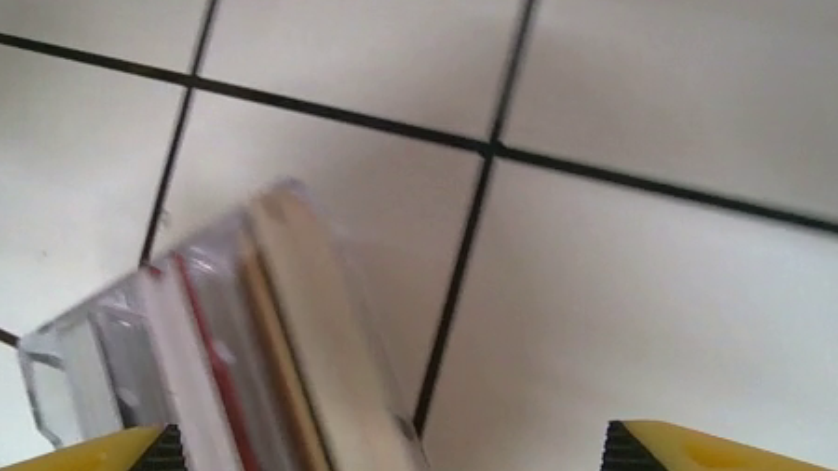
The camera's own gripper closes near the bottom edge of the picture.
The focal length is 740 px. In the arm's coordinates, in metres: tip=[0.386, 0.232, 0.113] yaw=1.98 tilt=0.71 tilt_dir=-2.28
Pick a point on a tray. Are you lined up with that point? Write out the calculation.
Tray: pixel (265, 427)
Where the gripper would land if it went straight down: (532, 386)
Gap right in the image: about -0.037 m
Gap up in the image: about -0.002 m
Image right, in the arm's axes = (cos(yaw), sin(yaw)) = (cos(1.98), sin(1.98)) = (-0.398, 0.917)
Image up, in the arm's axes = (-sin(yaw), cos(yaw)) = (-0.917, -0.398)
Move = gap right * image right + gap up * image up = -0.037 * (-0.398, 0.917) + (-0.002) * (-0.917, -0.398) = (0.017, -0.033) m
Goal = tip + move = (0.386, 0.232) + (0.017, -0.033) = (0.403, 0.199) m
Length of the move = sqrt(0.017^2 + (-0.033)^2) = 0.037 m
Lined up (within 0.02 m)? 0.037 >= 0.02, so no
